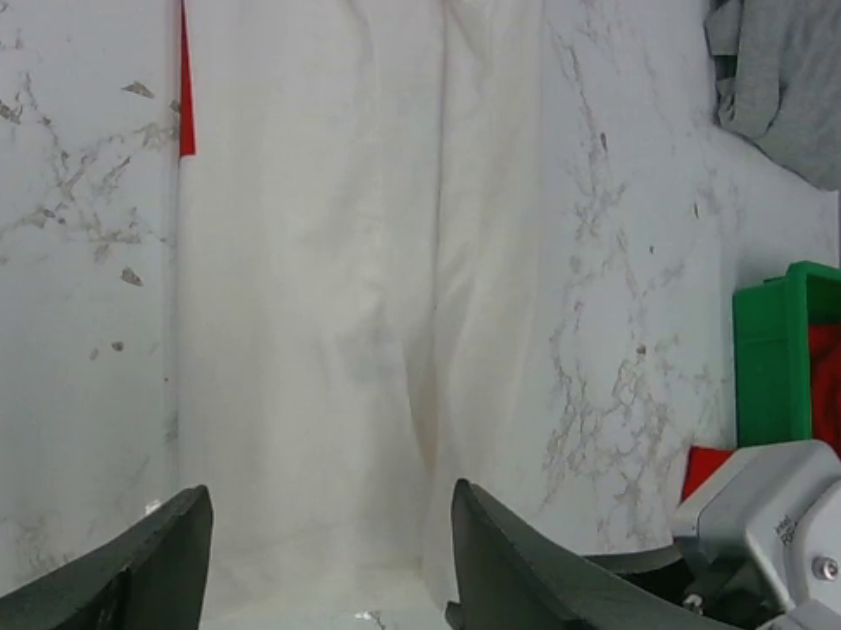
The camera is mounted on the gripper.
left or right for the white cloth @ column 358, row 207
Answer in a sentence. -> The answer is right.
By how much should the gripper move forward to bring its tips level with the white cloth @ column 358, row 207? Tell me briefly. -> 260 mm ahead.
